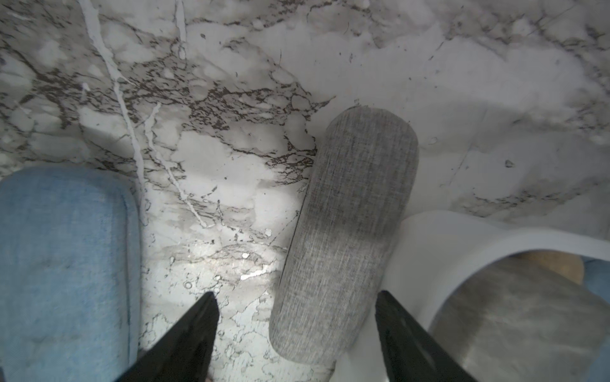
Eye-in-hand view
The distance between the lens and point [271, 107] is 0.14 m.
Point [271, 107] lies at a distance from point [163, 198] of about 0.09 m.
From where the picture was taken, point [387, 53] is about 0.14 m away.
Seen from the camera, point [293, 248] lies at a depth of 0.13 m.
The z-distance from the camera to point [495, 80] is 0.15 m.
Point [215, 364] lies at a distance from point [292, 114] of about 0.13 m.
The estimated depth of point [163, 198] from the camera is 0.14 m.
